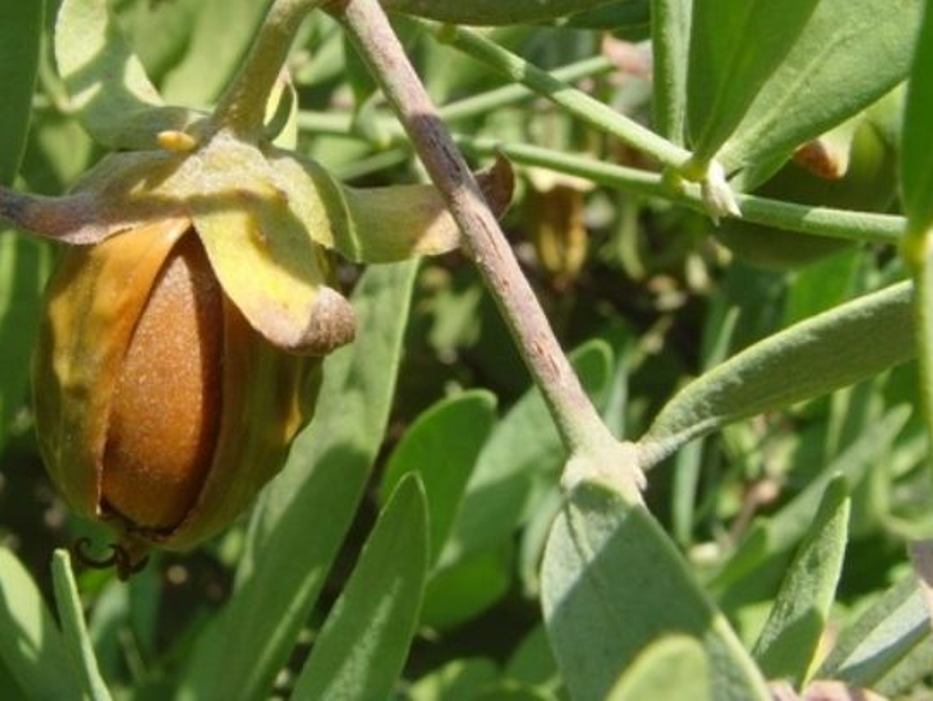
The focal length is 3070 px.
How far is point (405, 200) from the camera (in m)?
0.164
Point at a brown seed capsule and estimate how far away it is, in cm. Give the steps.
Location: (160, 391)
Endpoints: (116, 236), (198, 539)
Span in pixels = sqrt((198 - 116)**2 + (539 - 236)**2) = 314 px
Physical span ~ 1.6 cm
Distance = focal length * physical span / span in pixels = 3070 * 1.6 / 314 = 15.6 cm
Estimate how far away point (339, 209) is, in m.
0.163
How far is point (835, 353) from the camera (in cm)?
15.3
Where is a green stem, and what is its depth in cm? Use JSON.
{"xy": [417, 119], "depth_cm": 15.6}
